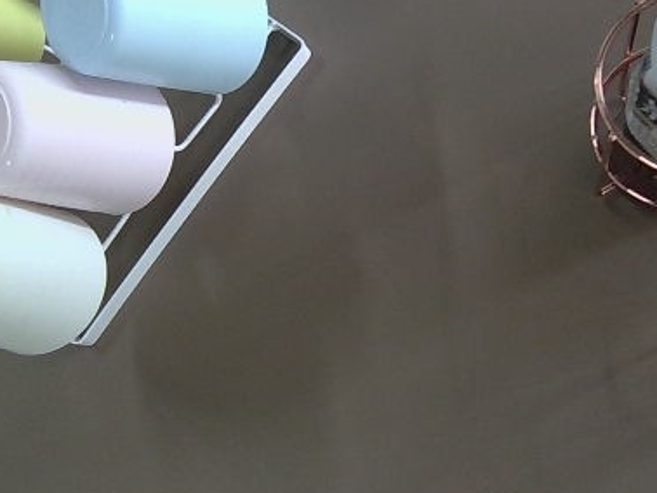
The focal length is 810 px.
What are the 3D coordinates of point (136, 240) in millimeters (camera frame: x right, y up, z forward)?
(-117, 4, 508)

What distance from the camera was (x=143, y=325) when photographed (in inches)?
19.62

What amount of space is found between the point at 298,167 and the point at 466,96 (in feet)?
0.36

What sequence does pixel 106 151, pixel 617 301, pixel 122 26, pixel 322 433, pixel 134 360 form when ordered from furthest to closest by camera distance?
pixel 134 360, pixel 322 433, pixel 617 301, pixel 106 151, pixel 122 26

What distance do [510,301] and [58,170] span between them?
0.24m

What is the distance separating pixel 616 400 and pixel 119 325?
292mm

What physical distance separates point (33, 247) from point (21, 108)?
0.205 feet

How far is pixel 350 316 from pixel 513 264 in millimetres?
97

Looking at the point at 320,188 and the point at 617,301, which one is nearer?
the point at 617,301

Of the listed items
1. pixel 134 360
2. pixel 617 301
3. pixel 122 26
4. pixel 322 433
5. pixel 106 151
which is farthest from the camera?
pixel 134 360

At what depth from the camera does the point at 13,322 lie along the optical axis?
378mm

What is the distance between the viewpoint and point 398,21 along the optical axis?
0.49 metres

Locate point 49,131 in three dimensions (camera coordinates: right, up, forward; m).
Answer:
(-0.120, 0.050, 0.360)

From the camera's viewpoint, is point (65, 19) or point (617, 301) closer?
point (65, 19)

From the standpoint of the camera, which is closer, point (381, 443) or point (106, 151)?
point (106, 151)

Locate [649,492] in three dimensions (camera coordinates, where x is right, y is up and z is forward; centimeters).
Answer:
(16.4, -12.6, 40.5)

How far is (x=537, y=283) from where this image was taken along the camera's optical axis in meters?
0.44

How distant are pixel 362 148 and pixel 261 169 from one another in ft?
0.21

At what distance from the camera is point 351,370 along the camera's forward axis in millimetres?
458

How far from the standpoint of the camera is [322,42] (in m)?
0.50

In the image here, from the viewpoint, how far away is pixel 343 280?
0.47 meters

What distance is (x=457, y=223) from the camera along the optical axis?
45.7 cm

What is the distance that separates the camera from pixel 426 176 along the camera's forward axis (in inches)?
18.40
